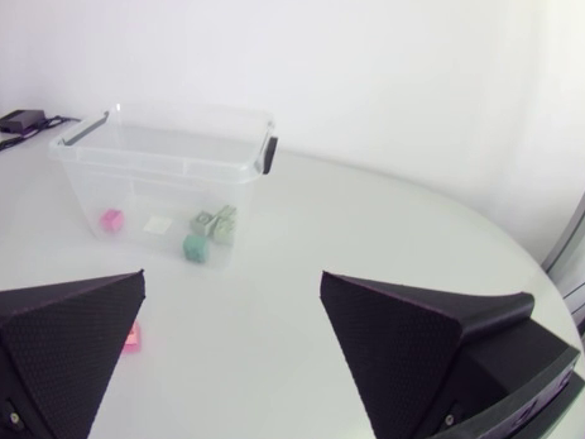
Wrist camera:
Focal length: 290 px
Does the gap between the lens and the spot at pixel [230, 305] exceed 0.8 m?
nope
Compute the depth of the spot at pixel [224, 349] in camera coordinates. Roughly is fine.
about 0.30 m
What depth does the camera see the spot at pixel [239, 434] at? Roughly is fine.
about 0.23 m
